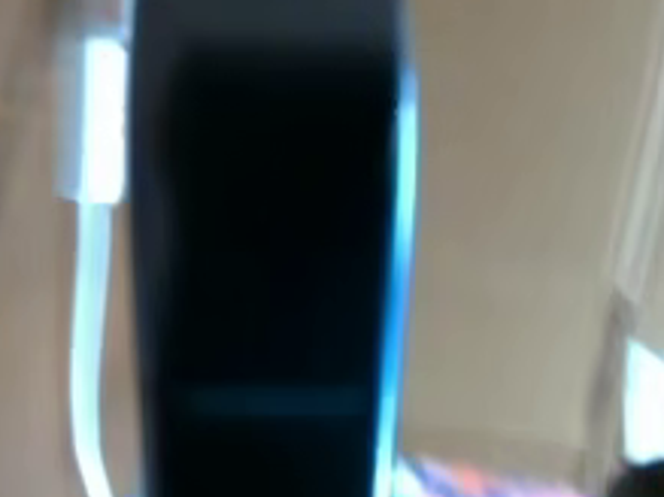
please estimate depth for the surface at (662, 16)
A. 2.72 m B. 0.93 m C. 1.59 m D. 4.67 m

B

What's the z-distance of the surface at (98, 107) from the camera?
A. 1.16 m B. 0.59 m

B

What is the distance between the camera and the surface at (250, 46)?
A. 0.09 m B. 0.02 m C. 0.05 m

C

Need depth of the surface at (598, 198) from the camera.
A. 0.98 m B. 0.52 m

A

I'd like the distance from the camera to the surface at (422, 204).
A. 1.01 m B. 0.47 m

A

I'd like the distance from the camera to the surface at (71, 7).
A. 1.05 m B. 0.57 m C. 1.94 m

B

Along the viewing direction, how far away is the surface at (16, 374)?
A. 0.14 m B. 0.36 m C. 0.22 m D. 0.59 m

D

